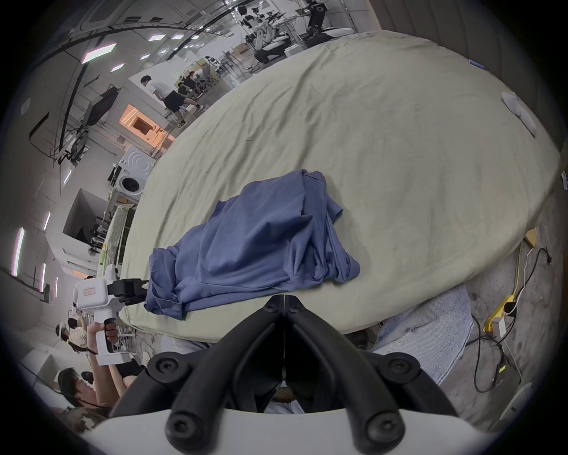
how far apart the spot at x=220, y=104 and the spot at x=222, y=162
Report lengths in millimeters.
615

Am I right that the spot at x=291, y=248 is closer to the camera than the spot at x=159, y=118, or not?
Yes

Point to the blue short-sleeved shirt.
x=255, y=243

